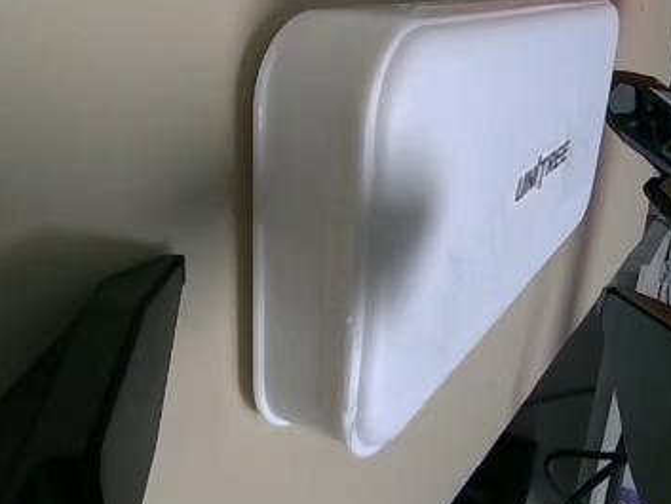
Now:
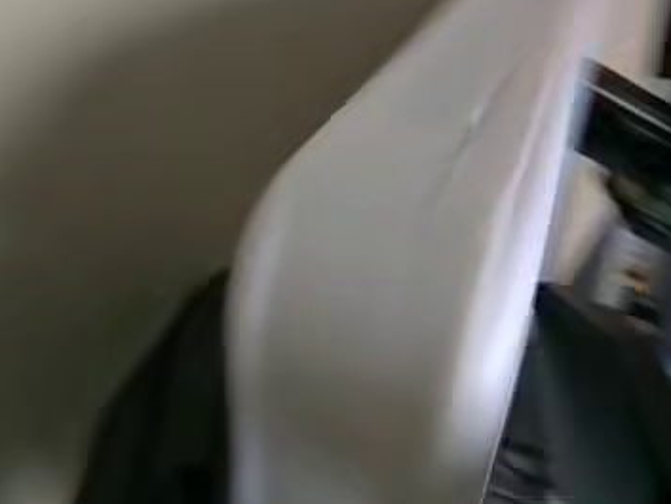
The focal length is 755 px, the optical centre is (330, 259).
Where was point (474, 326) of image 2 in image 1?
[404, 82]
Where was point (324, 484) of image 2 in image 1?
[308, 179]
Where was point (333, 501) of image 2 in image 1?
[312, 190]
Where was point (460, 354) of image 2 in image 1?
[395, 97]
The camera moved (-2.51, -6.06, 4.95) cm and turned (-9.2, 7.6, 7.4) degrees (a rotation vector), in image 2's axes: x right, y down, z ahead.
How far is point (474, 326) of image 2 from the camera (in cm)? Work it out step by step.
Match in image 1: (404, 82)
Lens distortion: small
Without the rotation = (404, 82) rotated by (9.2, -7.6, -7.4) degrees = (272, -53)
Parallax in y = -53 - 326 = -379 px
Pixels from centre = -53 - 259 = -312 px
Depth = (focal length * move down - pixels from centre * move ahead) / parallax = (755 * (-6.06) - (-312) * 4.95) / (-379) = (-4575.3 - (-1544.4)) / (-379) = -3030.9 / (-379) = 8.0 cm
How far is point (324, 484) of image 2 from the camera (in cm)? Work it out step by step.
Match in image 1: (308, 179)
Lens distortion: small
Without the rotation = (308, 179) rotated by (9.2, -7.6, -7.4) degrees = (186, 62)
Parallax in y = 62 - 484 = -422 px
Pixels from centre = 62 - 259 = -197 px
Depth = (focal length * move down - pixels from centre * move ahead) / parallax = (755 * (-6.06) - (-197) * 4.95) / (-422) = (-4575.3 - (-975.15)) / (-422) = -3600.15 / (-422) = 8.5 cm
